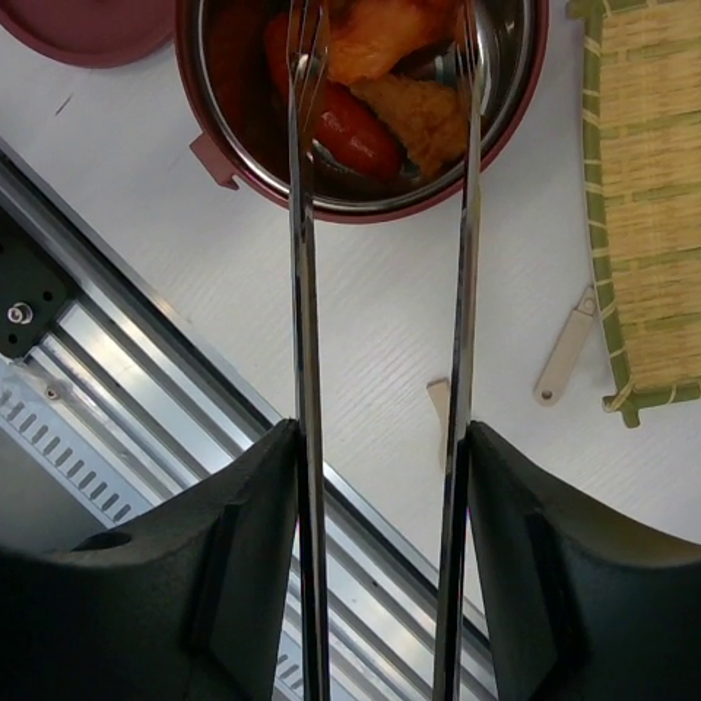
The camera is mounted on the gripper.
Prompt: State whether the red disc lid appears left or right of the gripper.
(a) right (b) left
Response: (b) left

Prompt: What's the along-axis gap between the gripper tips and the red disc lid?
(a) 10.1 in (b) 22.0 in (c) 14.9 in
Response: (a) 10.1 in

